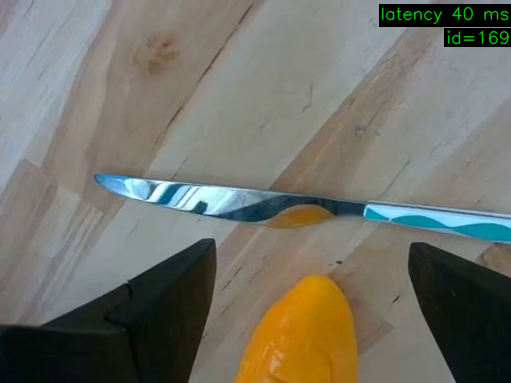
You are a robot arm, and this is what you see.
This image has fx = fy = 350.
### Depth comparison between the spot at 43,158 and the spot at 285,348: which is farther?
spot at 43,158

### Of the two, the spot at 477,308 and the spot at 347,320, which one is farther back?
spot at 347,320

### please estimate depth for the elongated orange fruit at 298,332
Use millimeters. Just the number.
124

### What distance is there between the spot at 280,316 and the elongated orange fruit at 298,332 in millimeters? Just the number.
11

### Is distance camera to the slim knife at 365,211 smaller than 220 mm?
yes

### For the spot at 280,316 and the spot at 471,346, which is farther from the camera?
spot at 280,316

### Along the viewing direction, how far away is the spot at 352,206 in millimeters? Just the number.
141

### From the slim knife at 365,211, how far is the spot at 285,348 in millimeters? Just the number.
62

